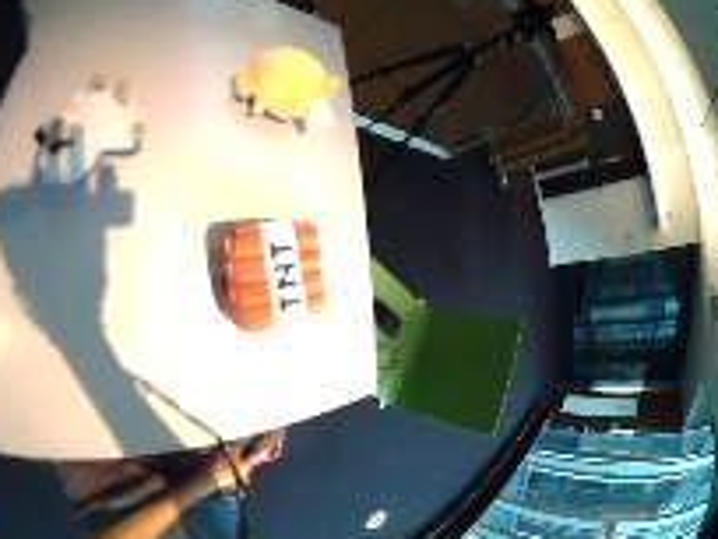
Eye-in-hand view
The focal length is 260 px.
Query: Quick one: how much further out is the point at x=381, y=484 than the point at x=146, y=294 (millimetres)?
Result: 1335 mm
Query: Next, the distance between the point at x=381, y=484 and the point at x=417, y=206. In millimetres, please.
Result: 2017 mm
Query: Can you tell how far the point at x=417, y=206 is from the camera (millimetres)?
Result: 1923 mm
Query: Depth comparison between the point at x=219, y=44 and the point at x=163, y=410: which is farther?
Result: The point at x=219, y=44
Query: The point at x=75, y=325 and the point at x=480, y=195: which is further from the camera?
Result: The point at x=480, y=195
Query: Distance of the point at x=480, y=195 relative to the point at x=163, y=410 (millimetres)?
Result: 3000 mm
